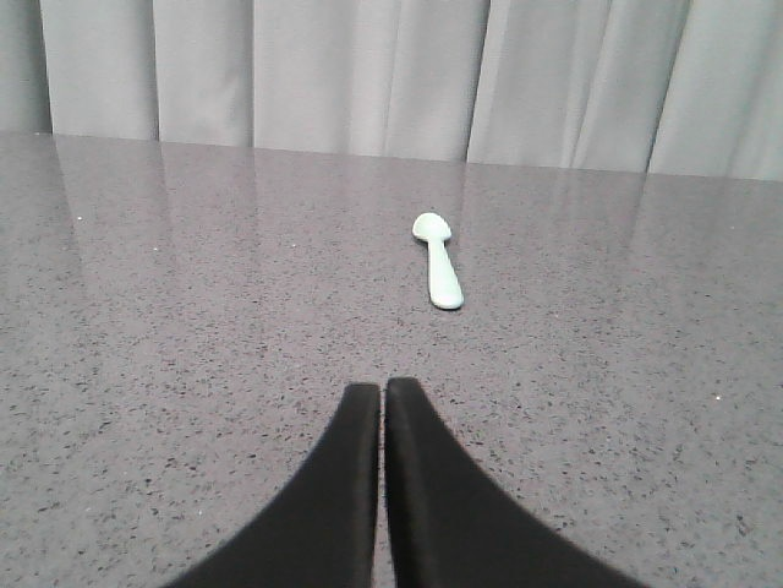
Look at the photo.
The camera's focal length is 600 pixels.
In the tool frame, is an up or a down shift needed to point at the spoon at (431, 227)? down
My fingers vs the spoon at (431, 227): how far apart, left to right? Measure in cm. right 5.2
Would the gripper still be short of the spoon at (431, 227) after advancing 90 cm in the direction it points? Nope.
